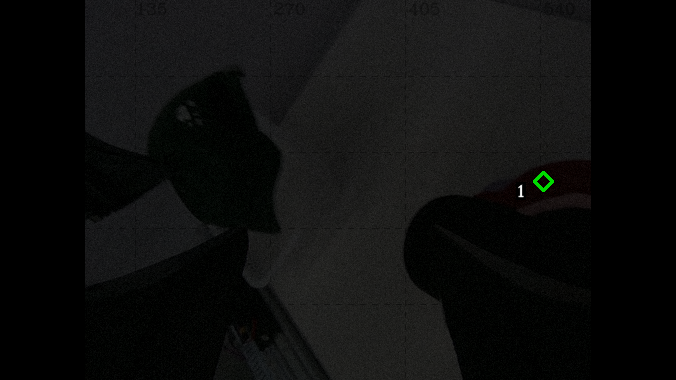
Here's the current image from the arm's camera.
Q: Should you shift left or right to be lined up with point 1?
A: right
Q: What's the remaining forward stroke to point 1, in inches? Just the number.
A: 3.4
